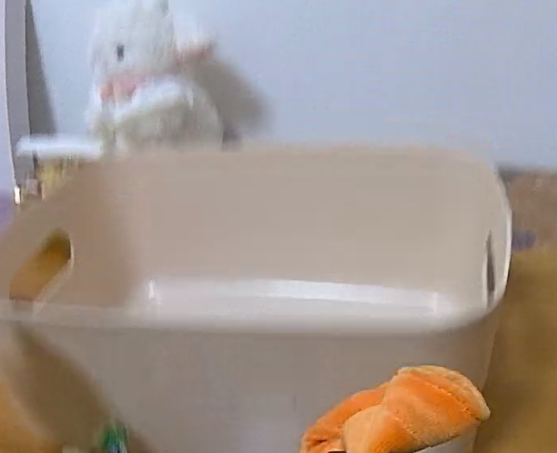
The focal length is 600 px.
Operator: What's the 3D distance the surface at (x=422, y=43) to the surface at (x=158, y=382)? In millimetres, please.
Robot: 489
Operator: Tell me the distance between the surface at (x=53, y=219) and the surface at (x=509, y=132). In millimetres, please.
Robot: 476
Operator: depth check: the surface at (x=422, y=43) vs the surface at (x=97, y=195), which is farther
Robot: surface at (x=422, y=43)
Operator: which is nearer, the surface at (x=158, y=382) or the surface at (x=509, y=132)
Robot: surface at (x=158, y=382)
